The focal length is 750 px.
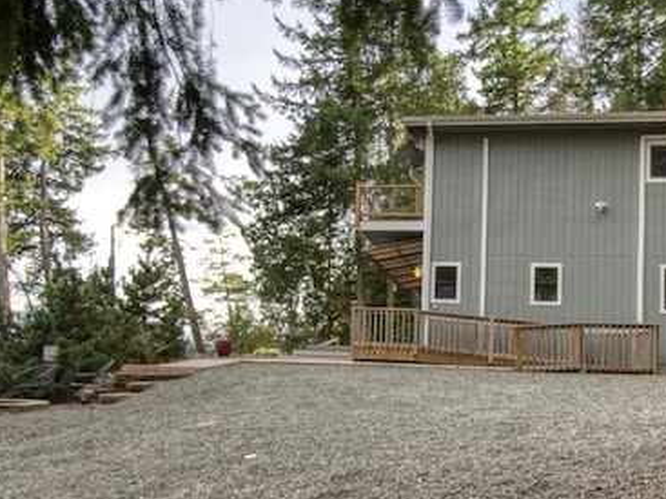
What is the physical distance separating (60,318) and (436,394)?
8723 mm

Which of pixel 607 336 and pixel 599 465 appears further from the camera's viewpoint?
pixel 607 336

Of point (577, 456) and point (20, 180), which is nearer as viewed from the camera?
point (577, 456)

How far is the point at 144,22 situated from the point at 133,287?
50.0ft

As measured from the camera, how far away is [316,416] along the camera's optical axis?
8072mm

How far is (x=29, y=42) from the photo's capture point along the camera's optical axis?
10.7ft

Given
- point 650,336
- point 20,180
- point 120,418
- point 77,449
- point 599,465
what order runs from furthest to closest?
point 20,180 > point 650,336 > point 120,418 > point 77,449 > point 599,465

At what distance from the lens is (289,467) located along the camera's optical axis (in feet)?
18.6

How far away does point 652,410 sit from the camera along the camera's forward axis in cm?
743

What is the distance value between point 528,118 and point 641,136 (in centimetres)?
243

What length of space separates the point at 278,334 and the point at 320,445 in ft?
74.1

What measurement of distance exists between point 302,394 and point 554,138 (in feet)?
29.7

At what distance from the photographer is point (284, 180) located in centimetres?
2831

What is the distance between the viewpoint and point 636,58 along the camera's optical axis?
2302 cm

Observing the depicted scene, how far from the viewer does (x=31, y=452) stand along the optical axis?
313 inches

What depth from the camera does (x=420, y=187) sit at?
17.0 m

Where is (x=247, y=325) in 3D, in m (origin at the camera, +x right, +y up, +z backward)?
(-3.08, -2.78, -27.71)

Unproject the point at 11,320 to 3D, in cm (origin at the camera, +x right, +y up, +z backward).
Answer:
(-638, -141, -1558)

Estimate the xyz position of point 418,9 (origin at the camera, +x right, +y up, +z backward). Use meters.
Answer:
(0.28, 0.80, -2.46)

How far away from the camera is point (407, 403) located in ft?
28.9

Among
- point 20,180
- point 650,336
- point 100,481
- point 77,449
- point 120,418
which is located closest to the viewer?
point 100,481

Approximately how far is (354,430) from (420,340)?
8.17 metres

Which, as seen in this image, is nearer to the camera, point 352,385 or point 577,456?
point 577,456
